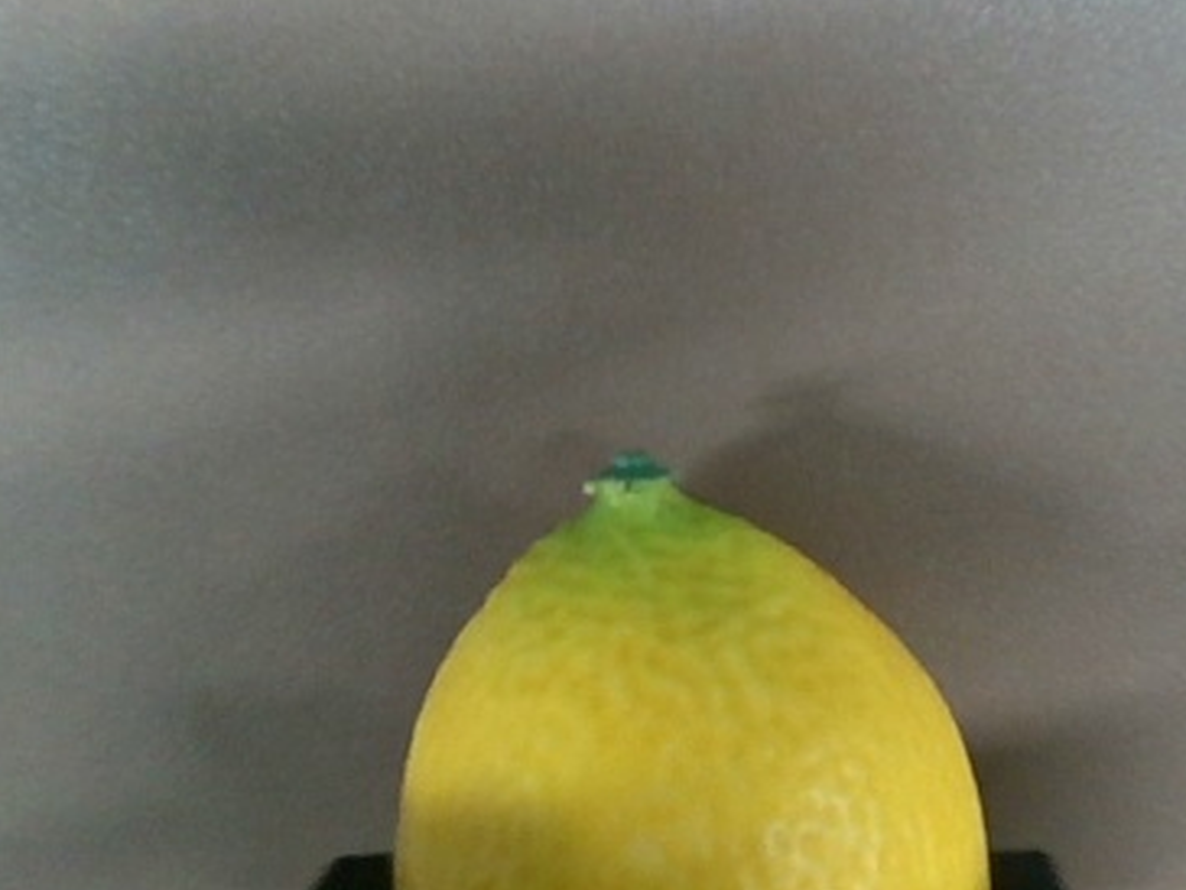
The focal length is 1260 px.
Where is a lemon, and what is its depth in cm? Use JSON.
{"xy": [693, 836], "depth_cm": 11.7}
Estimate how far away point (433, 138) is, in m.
0.144
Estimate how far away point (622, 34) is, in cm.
14.0
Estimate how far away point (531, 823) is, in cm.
12.1
